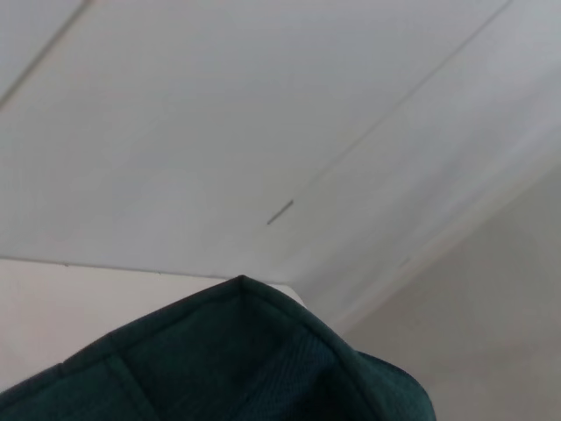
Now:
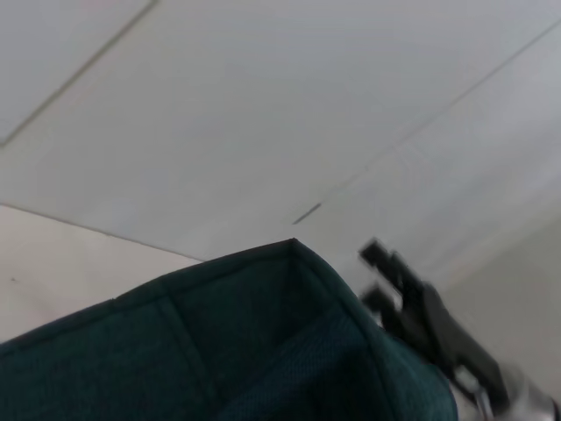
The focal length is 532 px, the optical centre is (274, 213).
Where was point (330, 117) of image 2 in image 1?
[289, 117]
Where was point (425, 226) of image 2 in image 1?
[406, 207]
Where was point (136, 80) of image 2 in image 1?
[63, 108]
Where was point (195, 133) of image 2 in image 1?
[143, 152]
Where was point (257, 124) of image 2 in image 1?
[210, 135]
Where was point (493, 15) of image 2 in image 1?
out of view
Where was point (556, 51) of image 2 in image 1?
[523, 20]
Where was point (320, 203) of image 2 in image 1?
[292, 201]
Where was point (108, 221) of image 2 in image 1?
[62, 251]
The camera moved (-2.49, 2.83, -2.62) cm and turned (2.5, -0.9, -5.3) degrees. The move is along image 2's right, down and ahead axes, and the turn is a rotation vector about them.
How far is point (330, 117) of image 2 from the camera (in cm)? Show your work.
Same point in image 1: (289, 117)
Lens distortion: small
With the camera's turn undone = (289, 117) rotated by (-2.5, 0.9, 5.3) degrees = (305, 143)
Disparity in y = 143 - 117 = 26 px
Pixels from centre = 143 - 213 = -70 px
Depth = (focal length · move down - pixels from centre · move ahead) / disparity = (532 · 2.83 - (-70) · (-2.62)) / 26 = (1505.56 - 183.4) / 26 = 1322.16 / 26 = 50.9 cm
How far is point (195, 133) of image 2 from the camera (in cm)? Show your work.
Same point in image 1: (143, 152)
Lens distortion: small
With the camera's turn undone = (143, 152) rotated by (-2.5, 0.9, 5.3) degrees = (157, 164)
Disparity in x = 157 - 195 = -38 px
Pixels from centre = 157 - 274 = -117 px
Depth = (focal length · move right - pixels from centre · move ahead) / disparity = (532 · (-2.49) - (-117) · (-2.62)) / (-38) = (-1324.68 - 306.54) / (-38) = -1631.22 / (-38) = 42.9 cm
